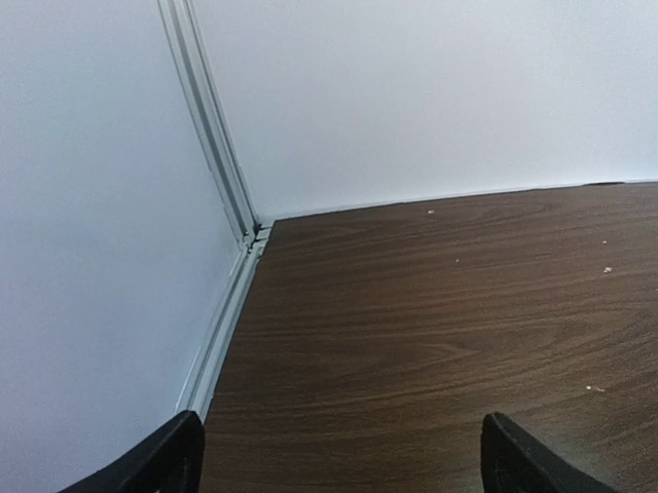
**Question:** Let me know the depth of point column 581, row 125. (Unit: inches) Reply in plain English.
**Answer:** The z-distance from the camera to point column 581, row 125 is 14.3 inches.

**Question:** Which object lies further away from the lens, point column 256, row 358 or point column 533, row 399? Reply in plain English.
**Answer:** Out of point column 256, row 358 and point column 533, row 399, the one further from the camera is point column 256, row 358.

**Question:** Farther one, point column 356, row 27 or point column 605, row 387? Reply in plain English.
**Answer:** In this photo, of point column 356, row 27 and point column 605, row 387, the more distant one is point column 356, row 27.

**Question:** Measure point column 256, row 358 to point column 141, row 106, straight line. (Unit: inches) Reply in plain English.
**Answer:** Point column 256, row 358 and point column 141, row 106 are 10.3 inches apart.

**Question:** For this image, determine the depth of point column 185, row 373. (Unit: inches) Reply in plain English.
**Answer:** In camera coordinates, point column 185, row 373 has a depth of 11.4 inches.

